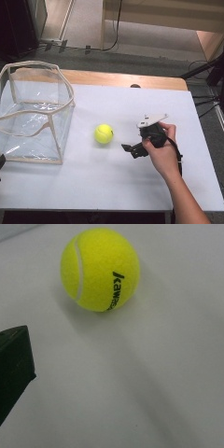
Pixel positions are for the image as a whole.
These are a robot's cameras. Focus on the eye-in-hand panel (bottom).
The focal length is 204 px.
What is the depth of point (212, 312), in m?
0.197
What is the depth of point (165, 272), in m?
0.218
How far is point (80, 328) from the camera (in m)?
0.190
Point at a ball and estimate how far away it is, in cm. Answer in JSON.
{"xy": [101, 268], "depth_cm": 14.5}
